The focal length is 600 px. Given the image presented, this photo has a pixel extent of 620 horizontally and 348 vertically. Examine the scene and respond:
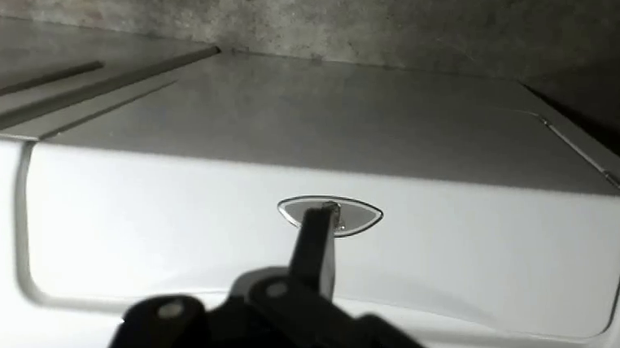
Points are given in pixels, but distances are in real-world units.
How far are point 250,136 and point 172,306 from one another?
0.554 m

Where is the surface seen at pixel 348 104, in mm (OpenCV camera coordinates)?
(57, -102, 870)

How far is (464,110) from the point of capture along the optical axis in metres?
0.872

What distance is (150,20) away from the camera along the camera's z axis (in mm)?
1427

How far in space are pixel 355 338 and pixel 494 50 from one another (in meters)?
1.314

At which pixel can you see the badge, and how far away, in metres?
(357,214), 0.541 metres

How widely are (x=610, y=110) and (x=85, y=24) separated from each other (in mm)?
1235

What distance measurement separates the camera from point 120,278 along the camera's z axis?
0.571m

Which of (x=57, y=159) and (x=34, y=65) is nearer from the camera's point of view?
(x=57, y=159)

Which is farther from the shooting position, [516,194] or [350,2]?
[350,2]

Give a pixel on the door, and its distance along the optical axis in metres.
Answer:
[478,260], 0.516 metres

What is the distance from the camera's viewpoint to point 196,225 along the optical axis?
563 millimetres

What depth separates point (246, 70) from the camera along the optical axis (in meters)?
1.122

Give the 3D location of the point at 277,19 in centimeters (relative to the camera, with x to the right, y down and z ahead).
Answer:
(-7.1, -35.2, 137.2)

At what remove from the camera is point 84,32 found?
4.538ft

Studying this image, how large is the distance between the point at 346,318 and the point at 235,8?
1354mm

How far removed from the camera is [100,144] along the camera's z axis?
1.975 feet

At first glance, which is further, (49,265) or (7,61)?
(7,61)

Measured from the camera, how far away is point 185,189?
0.569 m
